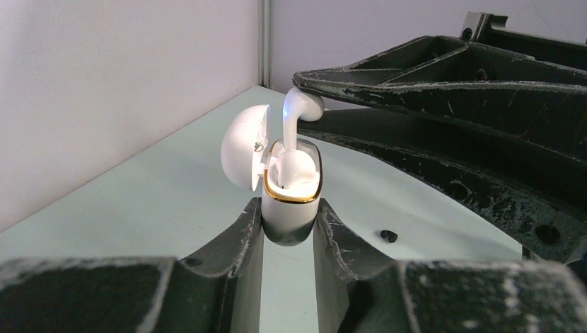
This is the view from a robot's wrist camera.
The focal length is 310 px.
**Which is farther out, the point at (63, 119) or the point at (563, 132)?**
the point at (63, 119)

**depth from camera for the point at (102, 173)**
58.0 cm

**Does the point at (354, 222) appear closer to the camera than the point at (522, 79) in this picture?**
no

